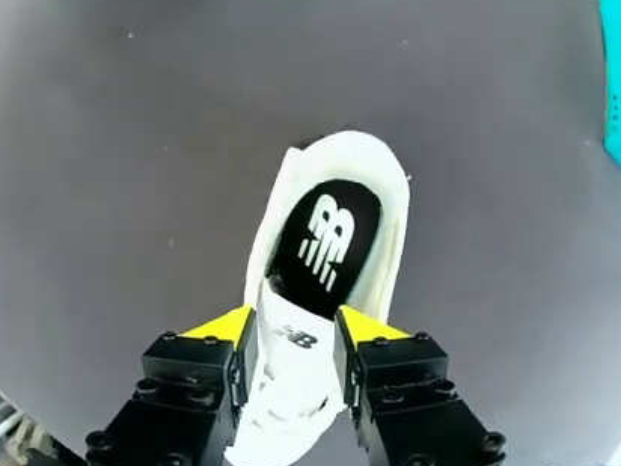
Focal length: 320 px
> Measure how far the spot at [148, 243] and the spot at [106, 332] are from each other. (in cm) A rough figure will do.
11 centimeters
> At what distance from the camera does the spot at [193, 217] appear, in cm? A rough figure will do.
24 centimeters
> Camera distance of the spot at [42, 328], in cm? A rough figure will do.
26 centimeters
